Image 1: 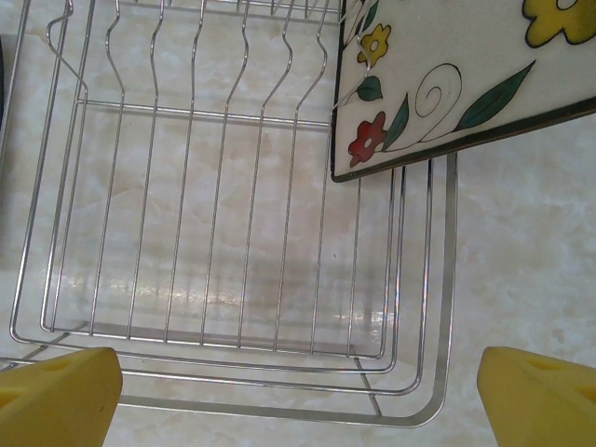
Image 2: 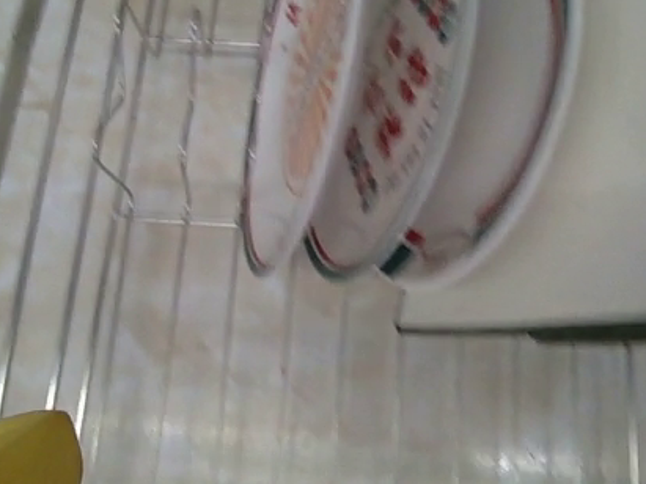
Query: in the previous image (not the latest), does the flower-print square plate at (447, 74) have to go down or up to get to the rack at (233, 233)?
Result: Down
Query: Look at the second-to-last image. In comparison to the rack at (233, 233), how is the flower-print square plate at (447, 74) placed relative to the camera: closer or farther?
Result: Closer
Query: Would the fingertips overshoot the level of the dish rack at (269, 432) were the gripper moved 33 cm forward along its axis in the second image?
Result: Yes
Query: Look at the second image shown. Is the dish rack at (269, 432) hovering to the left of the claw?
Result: Yes
